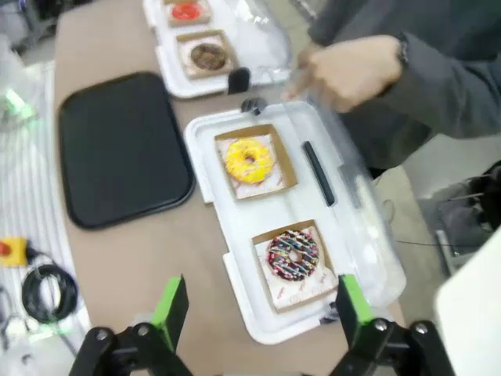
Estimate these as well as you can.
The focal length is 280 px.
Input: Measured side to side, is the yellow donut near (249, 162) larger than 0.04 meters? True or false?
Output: True
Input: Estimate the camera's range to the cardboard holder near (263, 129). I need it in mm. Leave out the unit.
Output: 575
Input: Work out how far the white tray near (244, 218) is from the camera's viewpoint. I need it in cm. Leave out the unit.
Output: 52.4
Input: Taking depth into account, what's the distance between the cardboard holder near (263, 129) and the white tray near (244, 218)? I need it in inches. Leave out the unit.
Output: 7.5
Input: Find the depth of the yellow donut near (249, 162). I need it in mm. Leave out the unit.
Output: 537
